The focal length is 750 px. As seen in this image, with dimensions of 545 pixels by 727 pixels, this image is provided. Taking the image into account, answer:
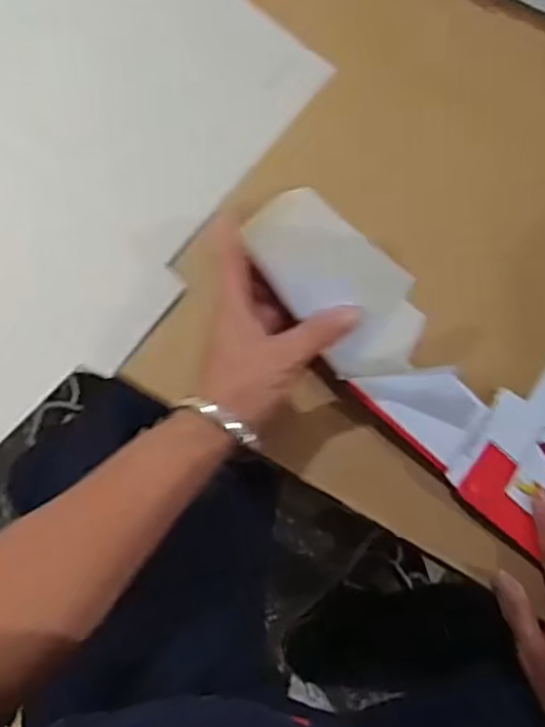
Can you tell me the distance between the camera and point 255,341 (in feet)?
1.537

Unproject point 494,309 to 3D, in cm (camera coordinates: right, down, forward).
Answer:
(16.4, -4.0, 55.5)

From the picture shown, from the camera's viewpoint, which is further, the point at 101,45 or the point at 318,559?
the point at 318,559

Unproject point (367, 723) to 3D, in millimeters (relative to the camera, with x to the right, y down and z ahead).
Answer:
(80, 304, 612)

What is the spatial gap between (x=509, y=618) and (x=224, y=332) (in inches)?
10.40

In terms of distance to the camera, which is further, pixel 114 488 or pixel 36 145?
pixel 36 145

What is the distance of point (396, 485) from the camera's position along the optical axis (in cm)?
50.2

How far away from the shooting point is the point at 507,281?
0.562 meters

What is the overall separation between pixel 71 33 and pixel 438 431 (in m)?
0.419

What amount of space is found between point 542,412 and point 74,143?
1.407 feet

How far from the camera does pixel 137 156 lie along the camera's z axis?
2.119ft

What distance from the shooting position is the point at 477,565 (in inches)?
19.21

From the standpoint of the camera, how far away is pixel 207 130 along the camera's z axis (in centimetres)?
62.9

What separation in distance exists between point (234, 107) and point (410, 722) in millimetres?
514

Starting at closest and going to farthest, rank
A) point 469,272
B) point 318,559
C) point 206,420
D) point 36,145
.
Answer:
point 206,420 < point 469,272 < point 36,145 < point 318,559

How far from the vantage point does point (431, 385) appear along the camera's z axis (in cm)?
51.0

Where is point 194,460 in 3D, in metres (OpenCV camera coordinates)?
(-0.045, 0.056, 0.436)

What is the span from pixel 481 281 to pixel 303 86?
20.0 centimetres

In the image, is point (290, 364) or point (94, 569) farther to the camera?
point (290, 364)

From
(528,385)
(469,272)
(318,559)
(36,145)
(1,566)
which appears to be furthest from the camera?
(318,559)

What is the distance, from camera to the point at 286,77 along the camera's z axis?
0.591 m

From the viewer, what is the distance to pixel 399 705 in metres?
0.607

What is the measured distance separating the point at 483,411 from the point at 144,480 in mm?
233
